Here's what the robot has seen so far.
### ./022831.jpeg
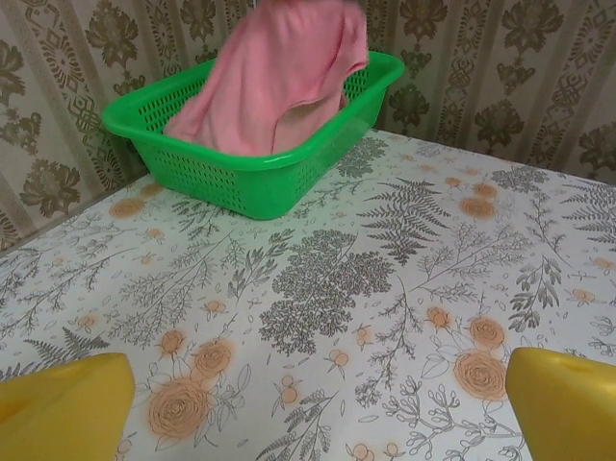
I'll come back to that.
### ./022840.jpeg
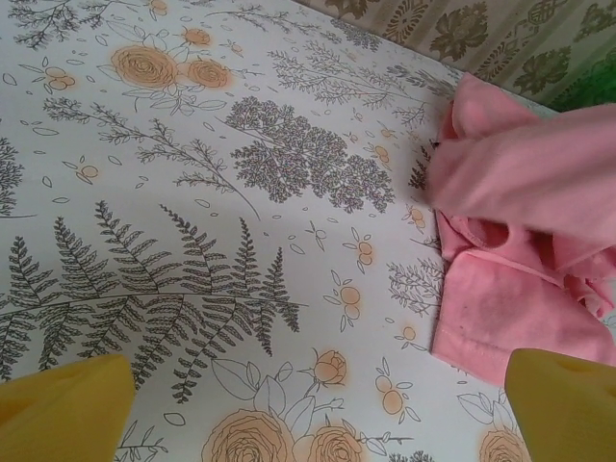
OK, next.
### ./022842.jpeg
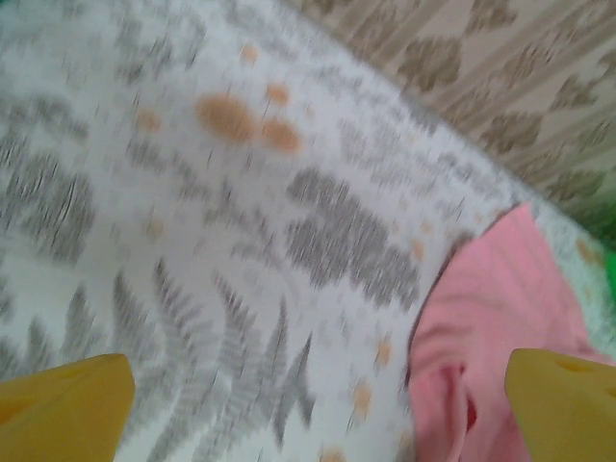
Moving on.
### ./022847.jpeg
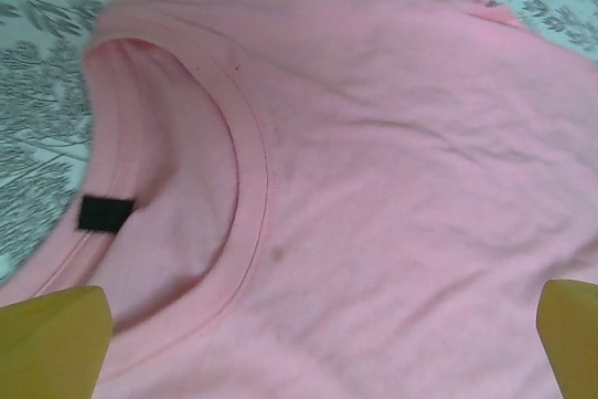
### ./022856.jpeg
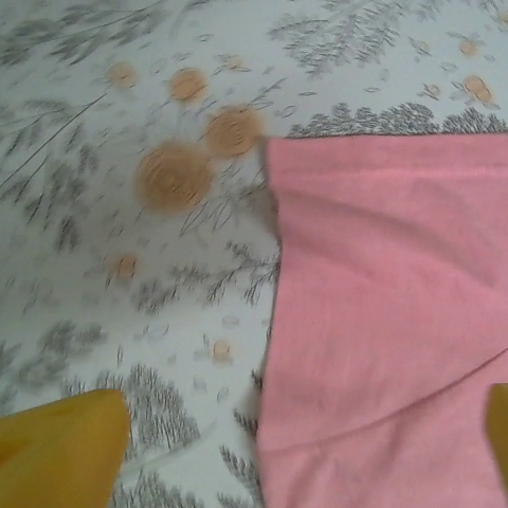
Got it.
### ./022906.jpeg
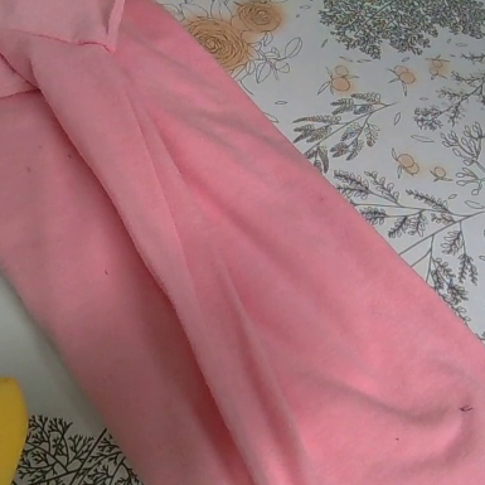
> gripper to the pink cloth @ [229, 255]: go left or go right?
Left.
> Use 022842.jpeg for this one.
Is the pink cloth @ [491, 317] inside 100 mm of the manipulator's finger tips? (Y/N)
N
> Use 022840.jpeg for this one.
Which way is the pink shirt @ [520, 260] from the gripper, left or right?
Right, judging by the image.
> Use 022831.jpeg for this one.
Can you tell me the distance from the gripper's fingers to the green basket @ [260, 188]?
Around 287 mm to the green basket @ [260, 188].
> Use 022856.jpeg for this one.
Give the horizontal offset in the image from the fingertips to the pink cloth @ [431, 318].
66 mm to the right.
